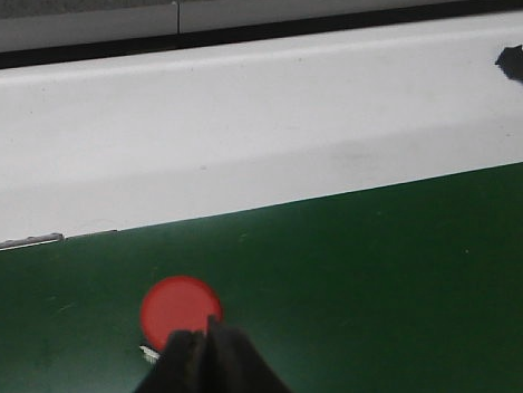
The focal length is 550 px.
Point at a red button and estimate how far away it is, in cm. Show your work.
Location: (181, 303)
Edge pixels: (141, 324), (213, 291)
Size in the image = sqrt((213 - 141)^2 + (324 - 291)^2) = 79 px
Physical size: about 4.5 cm
Distance from the camera = focal length * physical size / size in the image = 550 * 4.5 / 79 = 31.3 cm
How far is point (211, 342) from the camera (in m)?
0.12
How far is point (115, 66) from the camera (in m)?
0.47
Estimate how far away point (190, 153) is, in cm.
44.4
